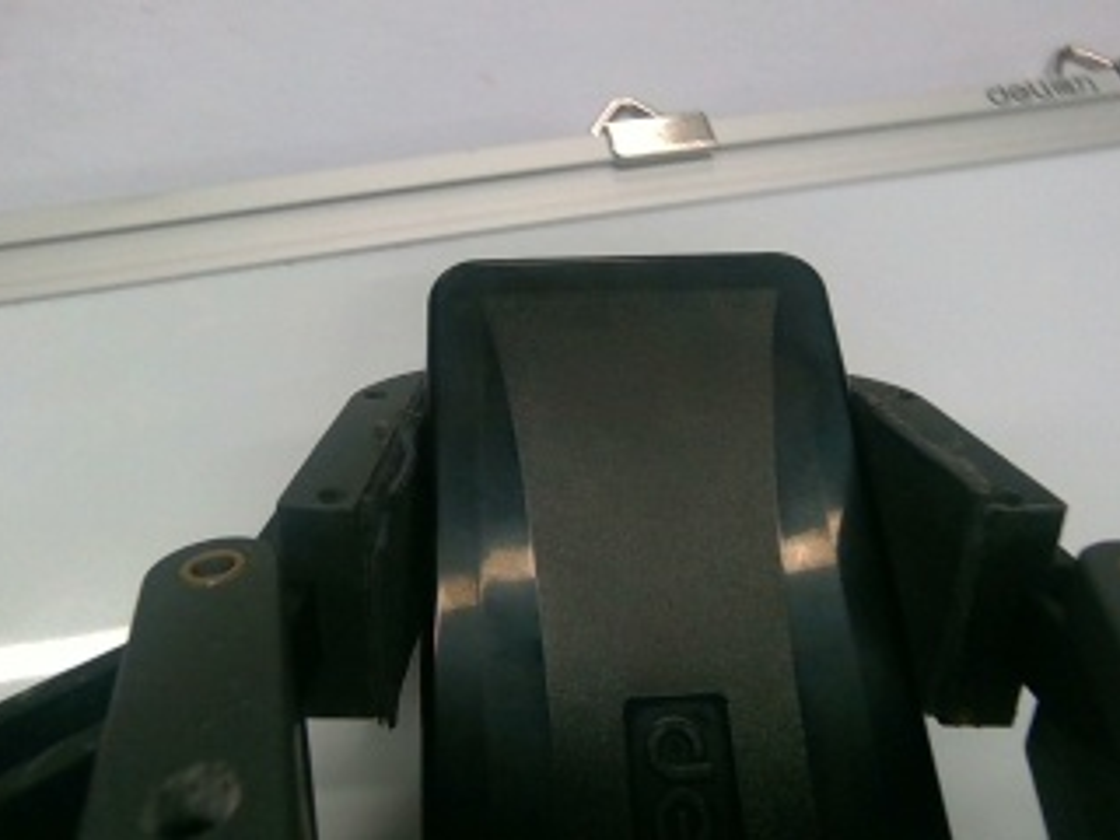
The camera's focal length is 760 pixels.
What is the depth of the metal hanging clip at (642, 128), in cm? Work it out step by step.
True span ≈ 2.1 cm
Endpoints: (593, 133), (708, 123)
Span in the image = sqrt((708 - 593)^2 + (133 - 123)^2) = 115 px
Depth = focal length * true span / span in the image = 760 * 2.1 / 115 = 13.9 cm
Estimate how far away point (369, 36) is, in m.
0.17
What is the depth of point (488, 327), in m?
0.09
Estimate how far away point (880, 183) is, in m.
0.14
